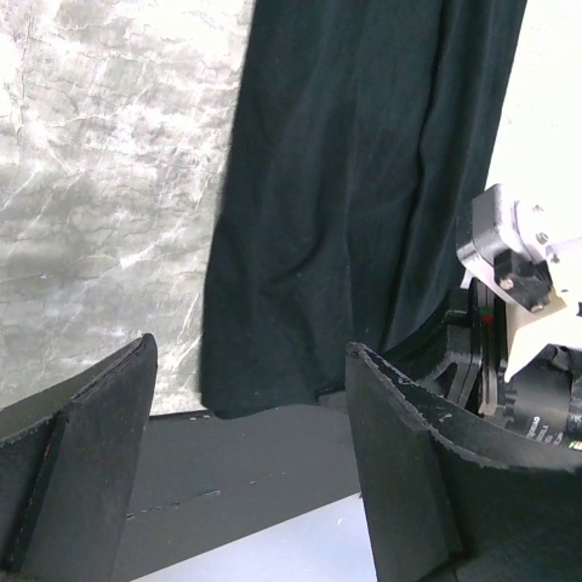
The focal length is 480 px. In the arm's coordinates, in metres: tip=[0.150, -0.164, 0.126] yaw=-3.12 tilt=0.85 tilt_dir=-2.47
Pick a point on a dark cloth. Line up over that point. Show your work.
Dark cloth: at (371, 100)
Spot straight below the gripper: (93, 256)
Error right in the picture ≈ 0.199 m
Error up in the picture ≈ 0.070 m
Picture right, in the arm's axes = (cos(yaw), sin(yaw)) = (cos(-3.12), sin(-3.12)) = (-1.000, -0.022)
Picture up, in the arm's axes = (-sin(yaw), cos(yaw)) = (0.022, -1.000)
Move = error right × picture right + error up × picture up = 0.199 × (-1.000, -0.022) + 0.070 × (0.022, -1.000) = (-0.197, -0.074) m
Goal = tip + move = (0.150, -0.164) + (-0.197, -0.074) = (-0.047, -0.238) m
Distance to move = √((-0.197)² + (-0.074)²) = 0.210 m
Lined up to begin with (within 0.02 m)? 0.210 ≥ 0.02, so no
